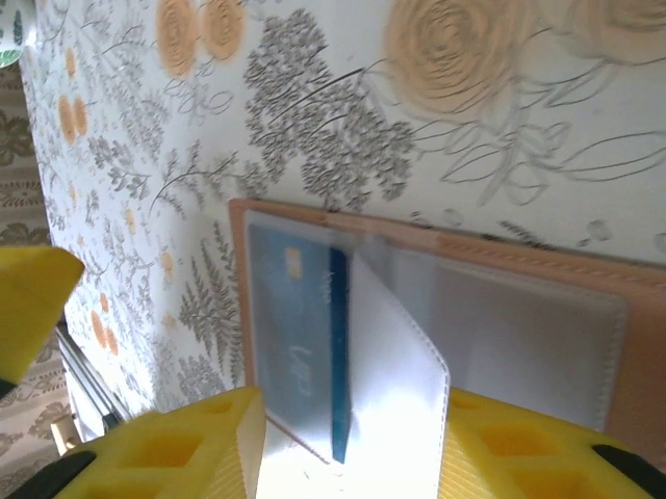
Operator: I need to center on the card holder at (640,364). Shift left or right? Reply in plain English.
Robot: With the gripper as reference, the card holder at (640,364) sits to the right.
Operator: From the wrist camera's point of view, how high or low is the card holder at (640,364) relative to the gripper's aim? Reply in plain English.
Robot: In end-effector coordinates, the vertical delta from the gripper's pointing axis to the card holder at (640,364) is 0.5 inches up.
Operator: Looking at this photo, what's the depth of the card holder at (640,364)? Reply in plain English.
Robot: Along the camera's viewing axis, the card holder at (640,364) is 3.4 inches out.
